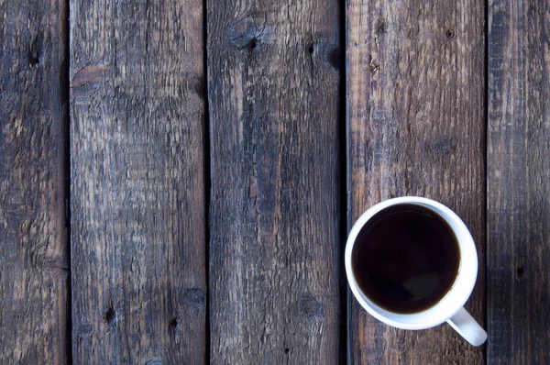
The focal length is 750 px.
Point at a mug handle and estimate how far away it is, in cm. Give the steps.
Location: (467, 327)
Opposite edges: (455, 315), (483, 342)
Size in the image = sqrt((483 - 455)^2 + (342 - 315)^2) = 39 px
Physical size ≈ 2.6 cm
Distance from the camera = focal length * physical size / size in the image = 750 * 2.6 / 39 = 50.0 cm
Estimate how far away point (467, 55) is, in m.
0.536
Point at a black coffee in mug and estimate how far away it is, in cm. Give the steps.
Location: (406, 259)
Opposite edges: (384, 308), (428, 208)
Size in the image = sqrt((428 - 384)^2 + (308 - 208)^2) = 109 px
Physical size ≈ 7.5 cm
Distance from the camera = focal length * physical size / size in the image = 750 * 7.5 / 109 = 51.6 cm
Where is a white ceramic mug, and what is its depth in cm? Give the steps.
Location: (448, 301)
Opposite edges: (371, 207), (479, 345)
Size in the image = sqrt((479 - 371)^2 + (345 - 207)^2) = 175 px
Physical size ≈ 11.4 cm
Distance from the camera = focal length * physical size / size in the image = 750 * 11.4 / 175 = 48.9 cm
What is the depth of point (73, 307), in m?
0.548
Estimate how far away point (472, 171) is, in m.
0.538
